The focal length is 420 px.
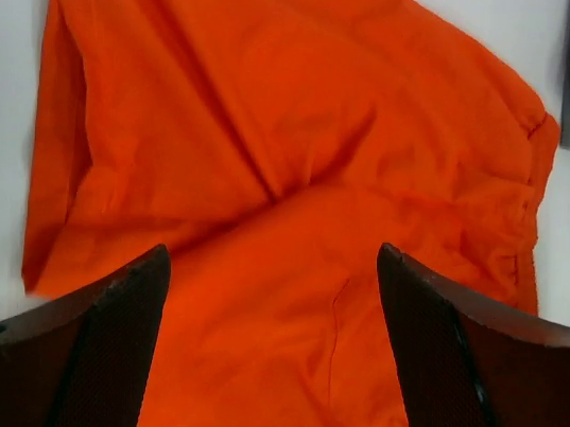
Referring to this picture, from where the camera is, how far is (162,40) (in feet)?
0.881

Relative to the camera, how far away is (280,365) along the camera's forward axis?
1.089 feet

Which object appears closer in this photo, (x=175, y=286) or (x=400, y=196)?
(x=175, y=286)

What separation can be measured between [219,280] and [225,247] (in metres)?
0.024

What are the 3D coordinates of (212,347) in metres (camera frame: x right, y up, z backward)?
(-0.053, -0.096, -0.303)

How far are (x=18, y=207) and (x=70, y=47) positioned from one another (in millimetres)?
103

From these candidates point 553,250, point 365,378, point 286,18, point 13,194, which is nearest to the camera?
point 13,194

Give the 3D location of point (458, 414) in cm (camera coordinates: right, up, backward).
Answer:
(3.5, -4.1, -8.7)

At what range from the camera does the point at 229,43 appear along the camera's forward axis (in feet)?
0.943

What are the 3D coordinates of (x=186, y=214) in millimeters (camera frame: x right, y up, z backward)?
(-70, 0, -288)

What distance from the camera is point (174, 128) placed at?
0.277 meters

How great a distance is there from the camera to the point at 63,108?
0.250 metres

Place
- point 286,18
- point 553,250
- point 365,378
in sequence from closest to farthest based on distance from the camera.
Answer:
point 286,18, point 365,378, point 553,250

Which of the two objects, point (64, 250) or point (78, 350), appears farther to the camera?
point (64, 250)

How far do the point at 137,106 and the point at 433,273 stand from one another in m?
0.219

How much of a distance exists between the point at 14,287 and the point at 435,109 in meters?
0.364

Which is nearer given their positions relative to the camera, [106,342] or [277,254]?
[106,342]

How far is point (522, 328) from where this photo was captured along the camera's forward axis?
0.076m

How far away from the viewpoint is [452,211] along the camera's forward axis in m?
0.408

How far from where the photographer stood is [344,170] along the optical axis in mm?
347

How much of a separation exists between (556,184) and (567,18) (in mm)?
205

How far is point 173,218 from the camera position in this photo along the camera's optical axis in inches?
11.19
